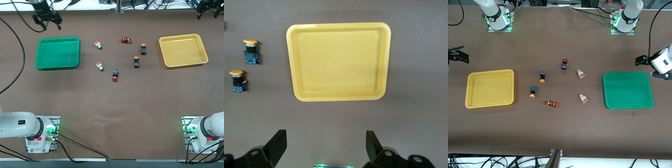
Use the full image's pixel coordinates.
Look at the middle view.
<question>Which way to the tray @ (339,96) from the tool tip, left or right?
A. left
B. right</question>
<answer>B</answer>
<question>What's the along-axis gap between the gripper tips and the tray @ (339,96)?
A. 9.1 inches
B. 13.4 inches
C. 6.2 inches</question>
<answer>B</answer>
